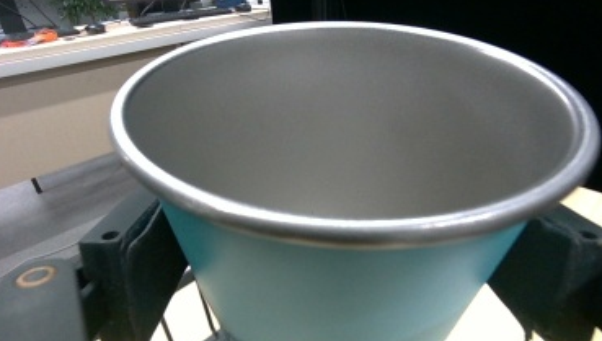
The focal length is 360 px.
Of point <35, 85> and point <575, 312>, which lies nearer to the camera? Point <575, 312>
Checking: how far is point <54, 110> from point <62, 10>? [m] 2.51 metres
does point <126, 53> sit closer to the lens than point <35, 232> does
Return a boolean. True
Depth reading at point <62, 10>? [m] 3.05 metres
